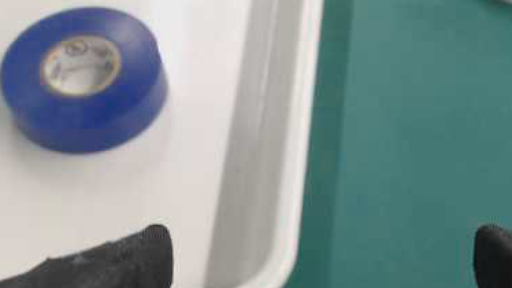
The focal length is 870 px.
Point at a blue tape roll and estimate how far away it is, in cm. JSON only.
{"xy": [82, 78], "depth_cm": 42.0}
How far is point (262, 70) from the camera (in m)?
0.43
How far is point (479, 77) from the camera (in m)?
0.43
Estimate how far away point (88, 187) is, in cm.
39.7
